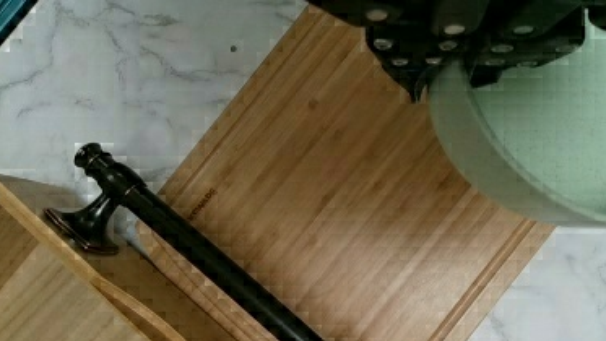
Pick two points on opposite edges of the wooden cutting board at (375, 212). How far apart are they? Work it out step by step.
Real size ≈ 30.2 cm
Opposite edges: (239, 95), (489, 310)
Size in the image = √((489 − 239)² + (310 − 95)²) = 330 px
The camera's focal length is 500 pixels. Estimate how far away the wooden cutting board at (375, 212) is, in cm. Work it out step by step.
Depth = focal length × real size / size in the image = 500 × 30.2 / 330 = 45.8 cm
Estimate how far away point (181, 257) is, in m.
0.453
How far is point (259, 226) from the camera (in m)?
0.458
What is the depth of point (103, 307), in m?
0.443
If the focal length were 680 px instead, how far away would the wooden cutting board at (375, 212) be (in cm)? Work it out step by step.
Depth = focal length × real size / size in the image = 680 × 30.2 / 330 = 62.2 cm
